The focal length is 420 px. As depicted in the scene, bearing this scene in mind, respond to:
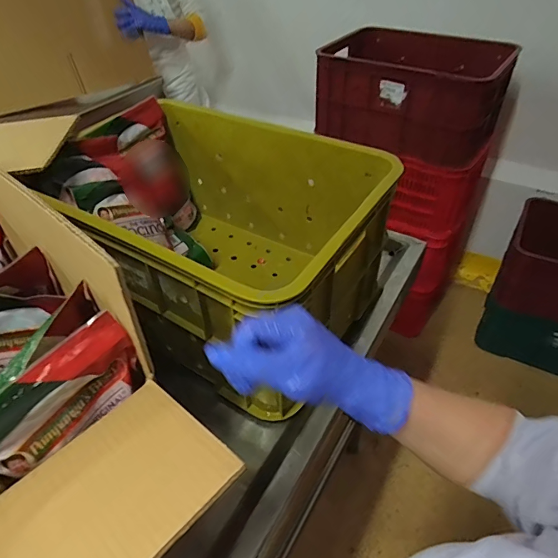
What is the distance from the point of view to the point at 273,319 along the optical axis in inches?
11.75

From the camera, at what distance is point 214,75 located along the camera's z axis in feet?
6.677

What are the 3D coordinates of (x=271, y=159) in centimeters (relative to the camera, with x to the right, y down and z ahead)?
(-1.3, -20.6, 73.1)

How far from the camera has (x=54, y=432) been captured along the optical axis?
356 millimetres

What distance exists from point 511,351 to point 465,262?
0.447 metres

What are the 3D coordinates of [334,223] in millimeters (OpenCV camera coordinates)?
(99, -100, 756)

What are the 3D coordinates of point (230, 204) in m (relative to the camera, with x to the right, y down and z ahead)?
(-0.099, -0.151, 0.856)

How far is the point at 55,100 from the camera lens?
1.464m

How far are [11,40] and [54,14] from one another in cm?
15.8

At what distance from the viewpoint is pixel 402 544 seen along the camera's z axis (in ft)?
3.939

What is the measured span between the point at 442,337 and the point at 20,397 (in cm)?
154.5

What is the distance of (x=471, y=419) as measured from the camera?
0.357 metres

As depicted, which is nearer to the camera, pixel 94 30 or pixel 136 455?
pixel 136 455

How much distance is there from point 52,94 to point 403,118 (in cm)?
117.4

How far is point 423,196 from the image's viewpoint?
1299mm

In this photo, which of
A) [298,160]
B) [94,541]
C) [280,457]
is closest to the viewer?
[94,541]

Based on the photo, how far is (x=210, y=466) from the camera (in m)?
0.313

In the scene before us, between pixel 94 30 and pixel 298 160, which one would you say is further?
pixel 94 30

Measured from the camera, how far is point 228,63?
76.71 inches

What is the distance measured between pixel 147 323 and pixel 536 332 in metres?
1.439

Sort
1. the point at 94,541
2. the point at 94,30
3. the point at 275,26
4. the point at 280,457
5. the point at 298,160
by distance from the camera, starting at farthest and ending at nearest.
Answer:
the point at 275,26, the point at 94,30, the point at 298,160, the point at 280,457, the point at 94,541

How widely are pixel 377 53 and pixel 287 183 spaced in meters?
0.924
